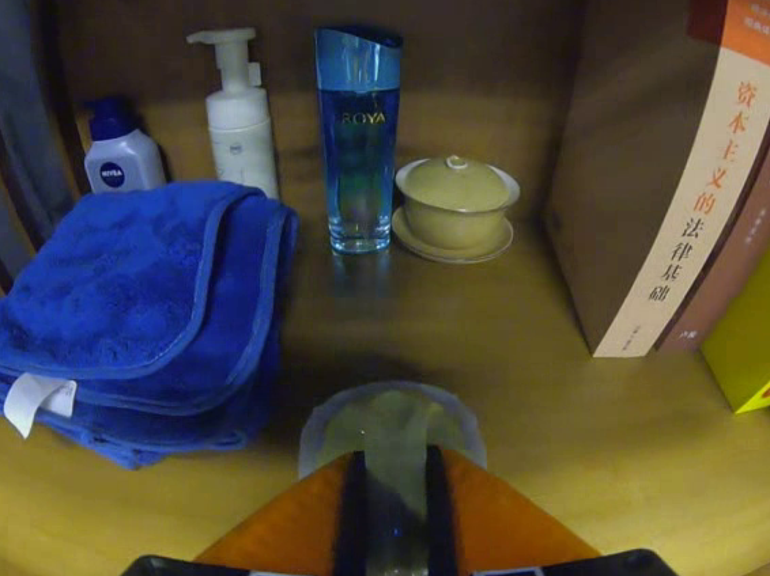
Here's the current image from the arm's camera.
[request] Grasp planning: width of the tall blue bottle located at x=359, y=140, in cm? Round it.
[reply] My estimate is 5 centimeters.
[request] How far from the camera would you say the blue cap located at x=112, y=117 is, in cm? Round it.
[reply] It's 28 centimeters away.
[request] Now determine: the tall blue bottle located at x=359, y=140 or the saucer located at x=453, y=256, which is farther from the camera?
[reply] The saucer, I'd say.
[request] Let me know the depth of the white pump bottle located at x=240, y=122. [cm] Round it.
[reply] 29 centimeters.
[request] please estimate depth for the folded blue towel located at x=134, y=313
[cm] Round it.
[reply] I'd estimate 19 centimeters.
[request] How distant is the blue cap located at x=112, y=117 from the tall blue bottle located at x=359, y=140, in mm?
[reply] That's roughly 205 millimeters.
